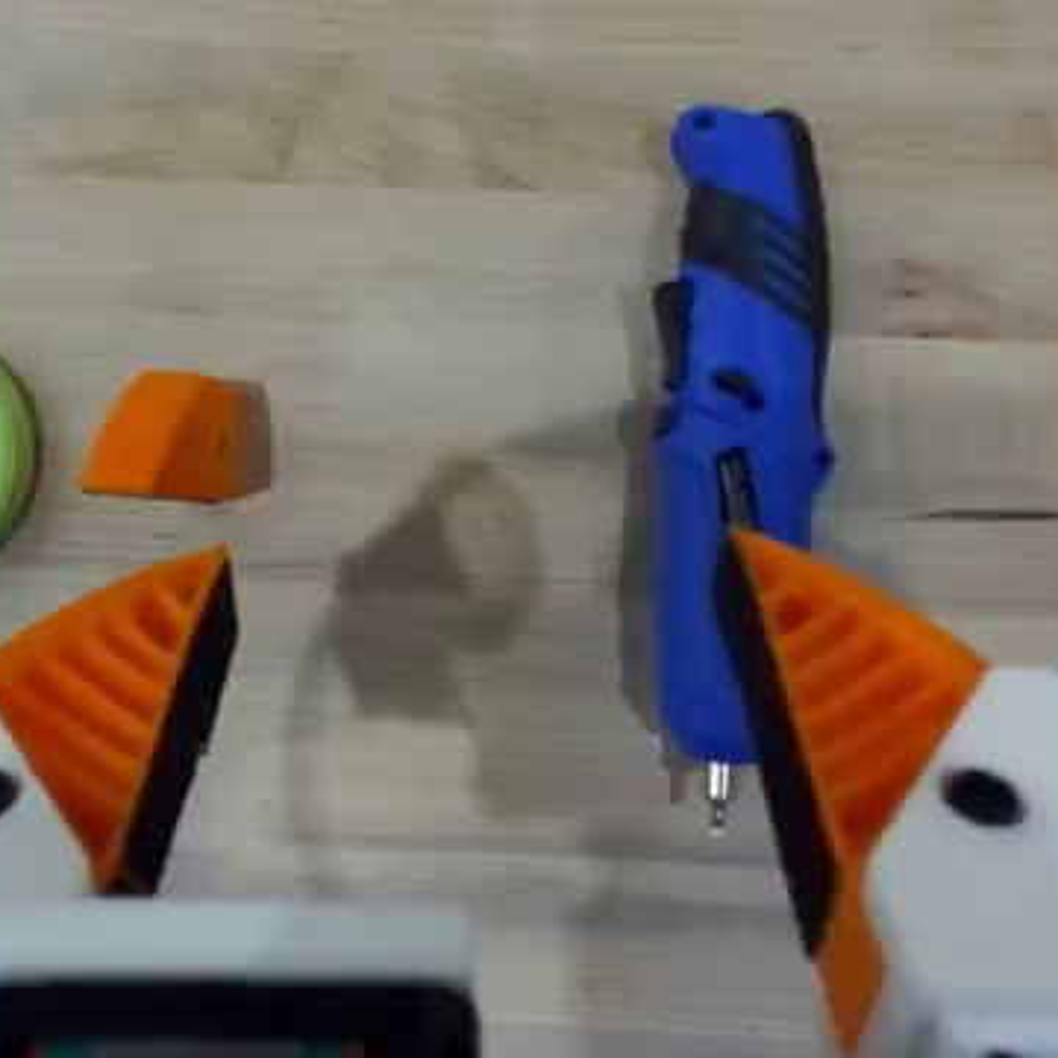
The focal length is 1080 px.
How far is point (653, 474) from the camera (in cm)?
36.7
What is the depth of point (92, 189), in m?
0.376
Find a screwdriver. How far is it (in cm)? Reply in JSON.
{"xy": [745, 304], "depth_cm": 33.0}
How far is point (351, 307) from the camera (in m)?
0.372
